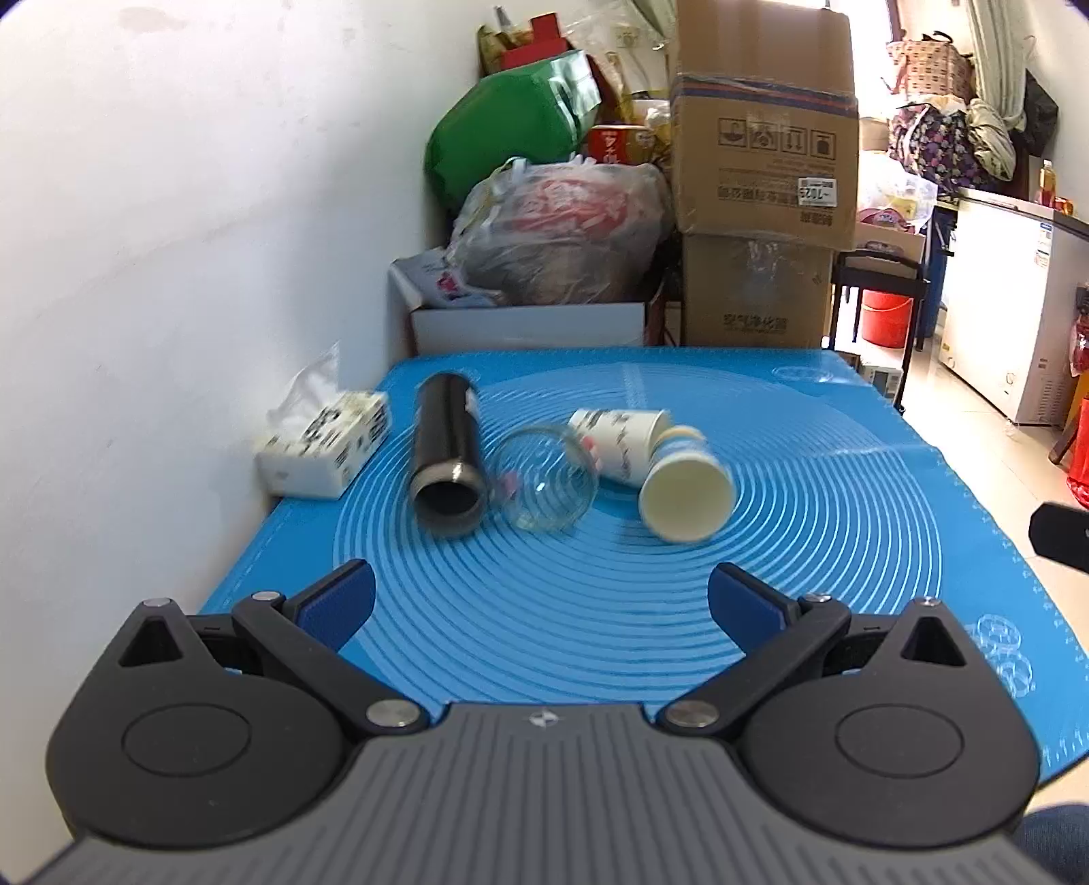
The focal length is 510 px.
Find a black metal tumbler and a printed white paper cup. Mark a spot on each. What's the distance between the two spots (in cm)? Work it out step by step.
Black metal tumbler: at (446, 459), depth ≈ 38.5 cm
Printed white paper cup: at (619, 439), depth ≈ 41.1 cm
Gap in the image plane ≈ 13.6 cm
Depth gap = 41.1 − 38.5 = 2.6 cm
Distance = √(gap in the image plane² + depth gap²) = √(13.6² + 2.6²) = 13.8 cm
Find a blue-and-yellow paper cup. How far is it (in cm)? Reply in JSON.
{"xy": [684, 487], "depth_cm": 35.7}
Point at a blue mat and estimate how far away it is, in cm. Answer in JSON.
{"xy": [782, 544], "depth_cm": 35.8}
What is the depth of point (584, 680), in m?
0.274
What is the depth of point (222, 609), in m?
0.323
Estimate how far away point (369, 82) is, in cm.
58.6
